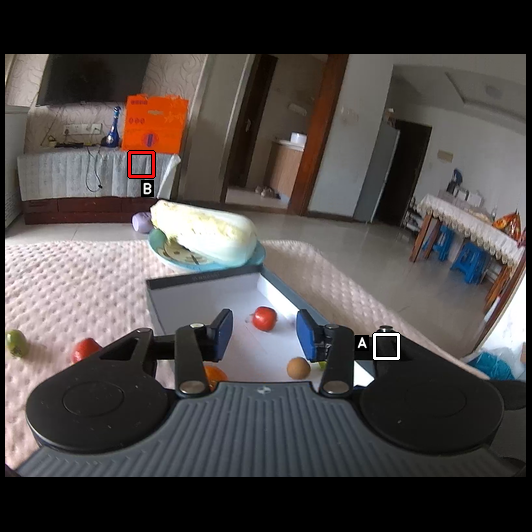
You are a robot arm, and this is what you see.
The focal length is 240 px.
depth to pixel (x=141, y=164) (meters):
1.36
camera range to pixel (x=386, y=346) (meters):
0.08
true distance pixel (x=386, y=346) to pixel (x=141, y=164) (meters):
1.67
